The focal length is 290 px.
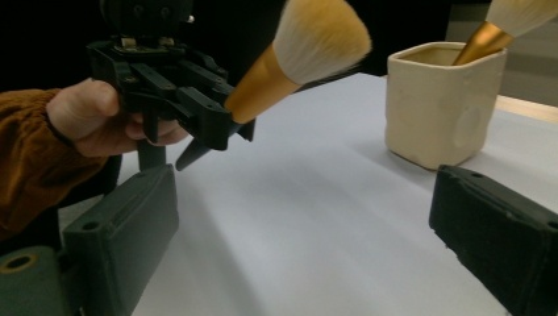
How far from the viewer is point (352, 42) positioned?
96mm

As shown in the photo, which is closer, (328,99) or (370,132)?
(370,132)

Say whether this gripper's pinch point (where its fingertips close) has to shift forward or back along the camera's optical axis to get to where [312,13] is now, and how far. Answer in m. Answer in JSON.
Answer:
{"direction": "back", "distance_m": 0.019}

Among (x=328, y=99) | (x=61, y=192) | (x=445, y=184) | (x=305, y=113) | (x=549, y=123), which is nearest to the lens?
(x=445, y=184)

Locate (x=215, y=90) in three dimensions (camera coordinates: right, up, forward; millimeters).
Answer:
(-40, 43, 181)

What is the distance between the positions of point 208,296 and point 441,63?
1.072 feet

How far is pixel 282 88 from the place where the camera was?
12.2 cm

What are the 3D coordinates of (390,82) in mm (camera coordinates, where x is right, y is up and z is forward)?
(115, 77, 293)

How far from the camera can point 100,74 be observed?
0.624 ft

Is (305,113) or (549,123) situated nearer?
(549,123)

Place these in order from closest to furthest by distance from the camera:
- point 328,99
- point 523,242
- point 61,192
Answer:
point 523,242 < point 61,192 < point 328,99

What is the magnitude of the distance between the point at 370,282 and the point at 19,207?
291 millimetres

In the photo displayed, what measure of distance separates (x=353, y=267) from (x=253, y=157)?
8.07 inches

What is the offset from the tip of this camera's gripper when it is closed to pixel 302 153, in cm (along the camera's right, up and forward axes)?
(2.1, 1.2, 25.2)

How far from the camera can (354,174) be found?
310mm

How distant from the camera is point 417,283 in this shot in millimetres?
193

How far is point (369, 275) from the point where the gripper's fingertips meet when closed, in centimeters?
13.3

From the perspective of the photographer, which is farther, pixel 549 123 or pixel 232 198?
pixel 549 123

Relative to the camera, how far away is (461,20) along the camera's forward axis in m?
1.37

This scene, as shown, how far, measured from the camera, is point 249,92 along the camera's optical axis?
0.436 feet

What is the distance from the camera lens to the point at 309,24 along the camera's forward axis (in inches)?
3.71

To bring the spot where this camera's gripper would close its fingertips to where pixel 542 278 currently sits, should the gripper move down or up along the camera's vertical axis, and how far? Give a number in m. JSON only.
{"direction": "down", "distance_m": 0.019}

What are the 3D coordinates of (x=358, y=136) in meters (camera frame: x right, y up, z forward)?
(0.107, 0.028, 0.383)

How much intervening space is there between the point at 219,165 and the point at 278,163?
0.08 m

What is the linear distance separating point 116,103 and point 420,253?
23.7cm

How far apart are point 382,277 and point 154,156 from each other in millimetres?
210

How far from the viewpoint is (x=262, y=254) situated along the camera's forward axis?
0.771ft
